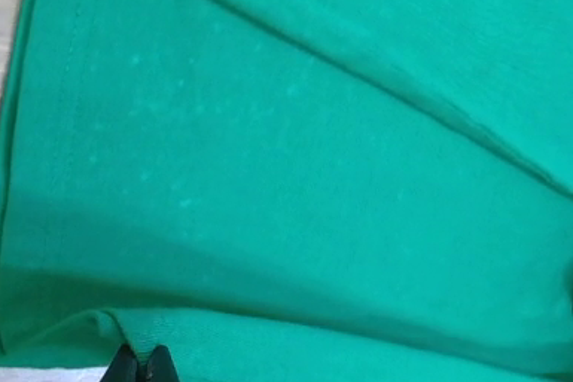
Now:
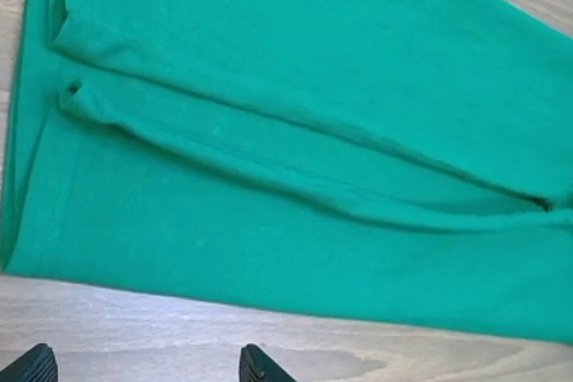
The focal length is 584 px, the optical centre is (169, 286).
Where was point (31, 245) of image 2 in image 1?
[16, 193]
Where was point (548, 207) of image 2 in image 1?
out of view
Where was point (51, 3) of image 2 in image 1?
out of view
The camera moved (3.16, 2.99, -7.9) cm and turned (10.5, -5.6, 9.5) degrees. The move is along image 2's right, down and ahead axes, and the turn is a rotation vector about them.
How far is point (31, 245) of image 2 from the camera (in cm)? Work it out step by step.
In image 1: (16, 193)
Lens distortion: small
With the camera's turn undone = (16, 193) rotated by (-10.5, 5.6, -9.5) degrees = (73, 322)
Shift in y = 322 - 245 = 77 px
Pixels from centre = 322 - 286 = 36 px
Depth = (focal length · move down - pixels from centre · move ahead) / shift = (584 · 2.99 - 36 · (-7.9)) / 77 = (1746.16 - (-284.4)) / 77 = 2030.56 / 77 = 26.4 cm
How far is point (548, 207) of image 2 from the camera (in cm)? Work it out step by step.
In image 1: out of view, so can't triangulate
Depth ≈ 42.4 cm
